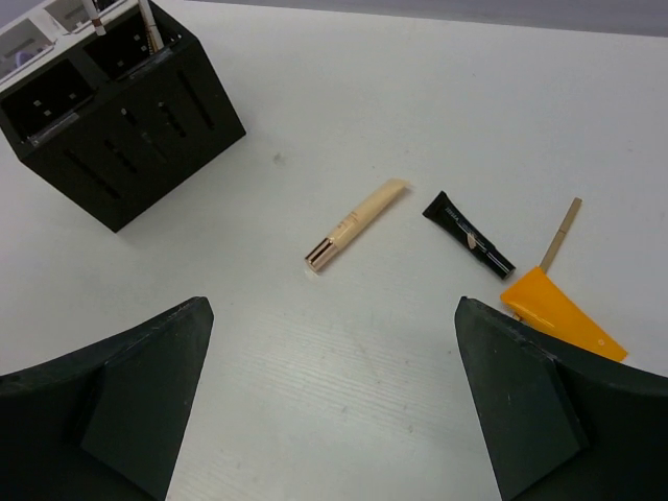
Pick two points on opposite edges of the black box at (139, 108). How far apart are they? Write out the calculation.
Actual size ≈ 18.4 cm
Opposite edges: (39, 175), (209, 62)
Apparent size = √((209 - 39)² + (175 - 62)²) = 204 px
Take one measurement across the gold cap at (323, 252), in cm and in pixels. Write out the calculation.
Actual size ≈ 3.0 cm
Opposite edges: (310, 266), (333, 243)
Apparent size = √((333 - 310)² + (266 - 243)²) = 33 px
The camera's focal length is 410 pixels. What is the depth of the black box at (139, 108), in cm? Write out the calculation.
Depth = focal length × actual size / apparent size = 410 × 18.4 / 204 = 37.0 cm
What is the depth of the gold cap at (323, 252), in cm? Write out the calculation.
Depth = focal length × actual size / apparent size = 410 × 3.0 / 33 = 37.3 cm
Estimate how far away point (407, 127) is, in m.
0.446
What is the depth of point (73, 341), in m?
0.399
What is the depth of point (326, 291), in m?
0.375
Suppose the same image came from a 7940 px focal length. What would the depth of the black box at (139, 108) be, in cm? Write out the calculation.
Depth = focal length × actual size / apparent size = 7940 × 18.4 / 204 = 716.2 cm
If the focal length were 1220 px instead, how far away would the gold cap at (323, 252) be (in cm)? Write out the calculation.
Depth = focal length × actual size / apparent size = 1220 × 3.0 / 33 = 110.9 cm
